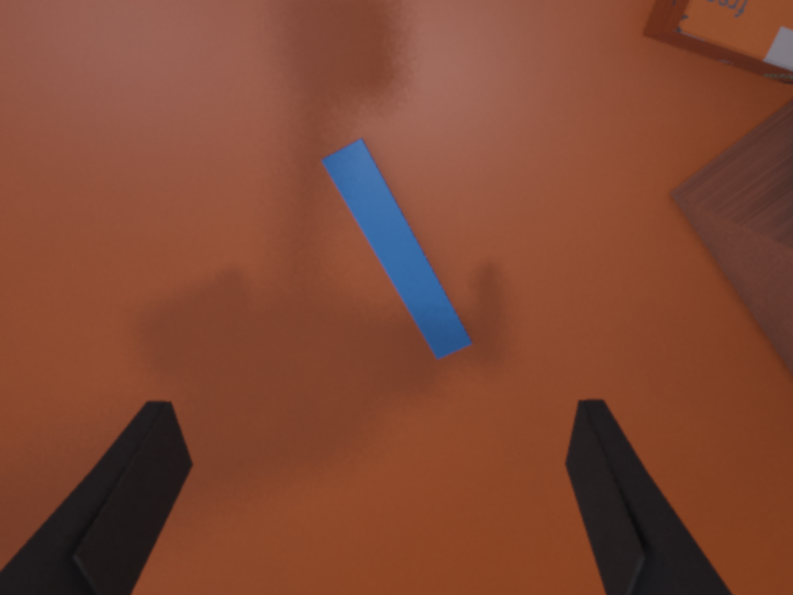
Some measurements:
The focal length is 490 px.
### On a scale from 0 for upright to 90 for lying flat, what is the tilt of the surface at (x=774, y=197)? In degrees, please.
0°

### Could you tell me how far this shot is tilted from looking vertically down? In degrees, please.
25°

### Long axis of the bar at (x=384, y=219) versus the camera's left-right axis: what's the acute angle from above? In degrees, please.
62°

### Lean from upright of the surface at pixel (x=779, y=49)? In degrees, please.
90°

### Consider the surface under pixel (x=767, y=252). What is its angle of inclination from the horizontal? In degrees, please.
90°

